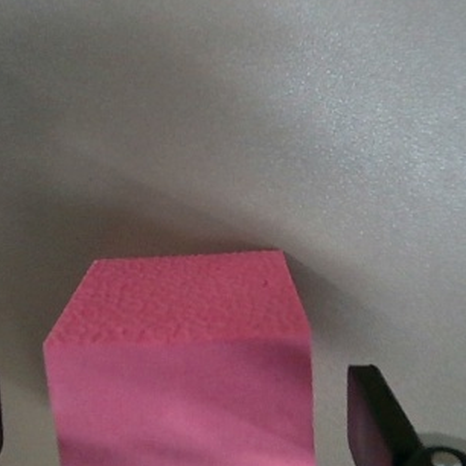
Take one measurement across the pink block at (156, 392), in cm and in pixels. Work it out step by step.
Physical size ≈ 5.6 cm
Endpoints: (51, 397), (311, 385)
Size in the image = √((311 − 51)² + (397 − 385)²) = 260 px
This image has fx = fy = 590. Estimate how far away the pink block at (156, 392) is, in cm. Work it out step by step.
Distance from the camera = focal length × physical size / size in the image = 590 × 5.6 / 260 = 12.7 cm
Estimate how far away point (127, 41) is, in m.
0.173
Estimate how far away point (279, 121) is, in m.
0.176
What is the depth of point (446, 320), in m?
0.185
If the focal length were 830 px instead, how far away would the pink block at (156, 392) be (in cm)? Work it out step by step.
Distance from the camera = focal length × physical size / size in the image = 830 × 5.6 / 260 = 17.9 cm
